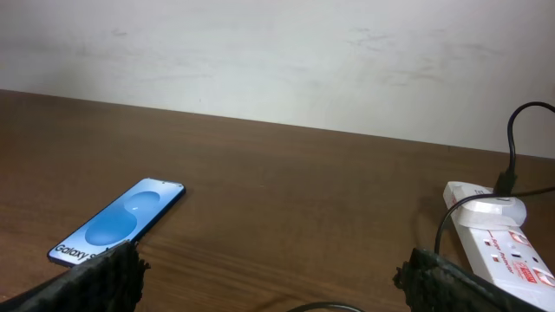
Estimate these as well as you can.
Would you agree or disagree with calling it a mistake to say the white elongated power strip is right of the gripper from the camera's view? disagree
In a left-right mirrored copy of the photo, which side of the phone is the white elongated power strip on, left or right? left
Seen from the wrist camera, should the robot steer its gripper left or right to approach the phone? left
